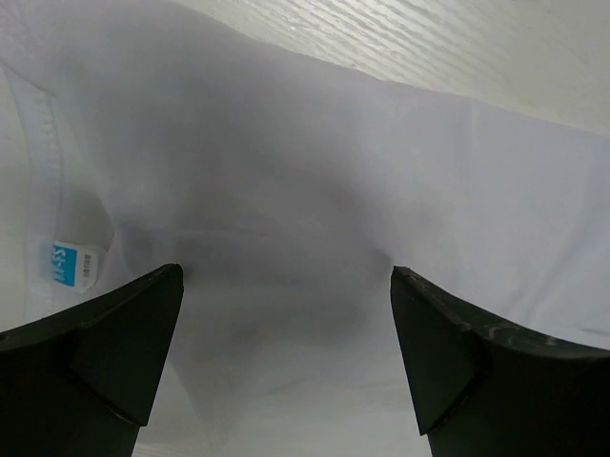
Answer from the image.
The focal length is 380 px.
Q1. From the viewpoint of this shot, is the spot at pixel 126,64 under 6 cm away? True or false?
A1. false

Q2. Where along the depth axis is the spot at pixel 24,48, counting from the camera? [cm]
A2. 12.8 cm

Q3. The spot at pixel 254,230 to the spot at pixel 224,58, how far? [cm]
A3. 7.0 cm

